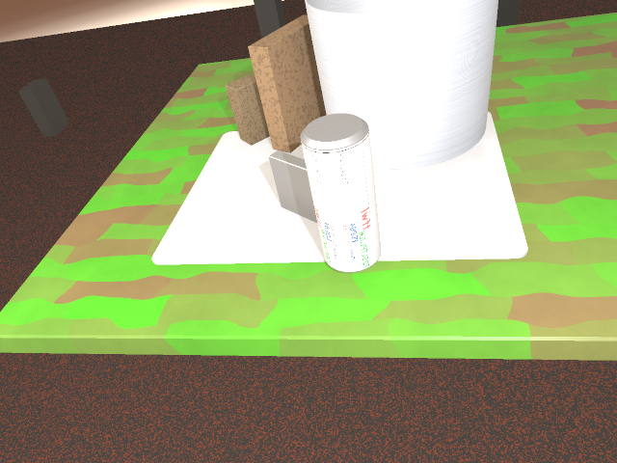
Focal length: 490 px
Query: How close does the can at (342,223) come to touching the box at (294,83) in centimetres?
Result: 19.2 centimetres
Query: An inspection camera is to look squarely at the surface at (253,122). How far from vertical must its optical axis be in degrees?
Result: 90 degrees
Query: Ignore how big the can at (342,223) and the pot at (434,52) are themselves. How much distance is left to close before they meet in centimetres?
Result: 11.8 centimetres
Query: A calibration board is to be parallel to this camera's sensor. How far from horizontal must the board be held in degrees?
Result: 52 degrees
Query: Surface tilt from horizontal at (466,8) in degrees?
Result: 89 degrees
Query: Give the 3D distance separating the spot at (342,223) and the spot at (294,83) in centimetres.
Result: 26.6 centimetres
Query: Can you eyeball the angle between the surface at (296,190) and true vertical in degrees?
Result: 0 degrees
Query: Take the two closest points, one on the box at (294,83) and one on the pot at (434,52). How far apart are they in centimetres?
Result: 0.9 centimetres
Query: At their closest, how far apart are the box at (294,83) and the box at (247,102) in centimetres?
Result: 2.5 centimetres
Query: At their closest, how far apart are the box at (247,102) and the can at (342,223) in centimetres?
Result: 24.7 centimetres
